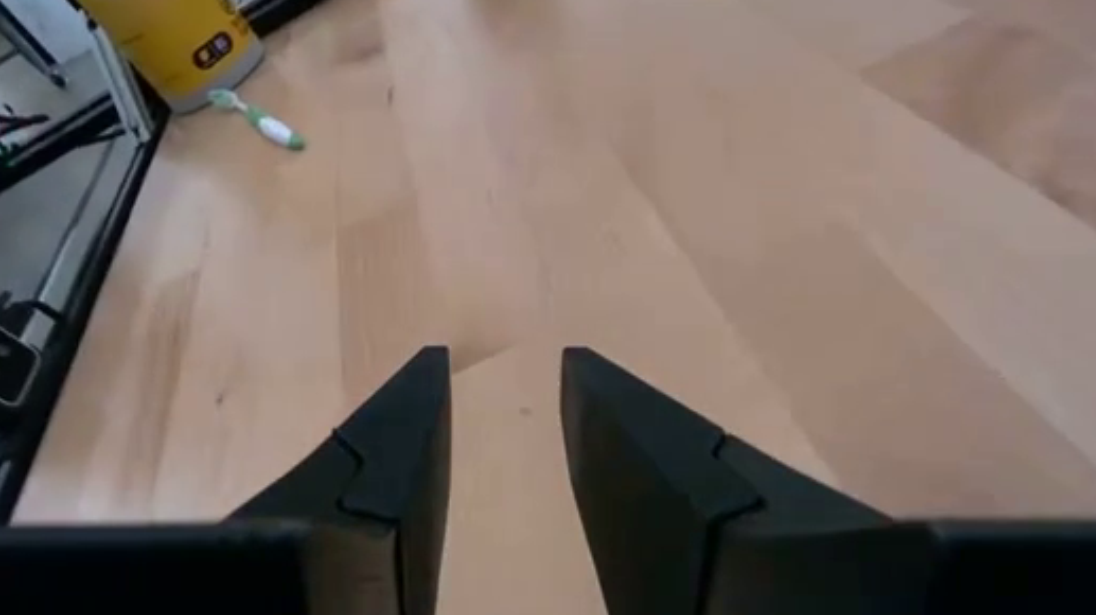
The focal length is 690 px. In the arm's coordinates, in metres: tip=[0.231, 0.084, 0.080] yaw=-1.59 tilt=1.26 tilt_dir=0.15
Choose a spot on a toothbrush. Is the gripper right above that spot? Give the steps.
Toothbrush: pixel (274, 130)
Going straight down, the gripper lands at: (680, 611)
Gap right in the image ≈ -0.195 m
Gap up in the image ≈ 0.356 m
Image right, in the arm's axes = (cos(yaw), sin(yaw)) = (cos(-1.59), sin(-1.59)) = (-0.019, -1.000)
Image up, in the arm's axes = (-sin(yaw), cos(yaw)) = (1.000, -0.019)
Move = gap right * image right + gap up * image up = -0.195 * (-0.019, -1.000) + 0.356 * (1.000, -0.019) = (0.360, 0.188) m
Target = tip + move = (0.231, 0.084) + (0.360, 0.188) = (0.591, 0.272) m
Length of the move = sqrt(0.360^2 + 0.188^2) = 0.406 m
Lined up (within 0.02 m)? 0.406 >= 0.02, so no
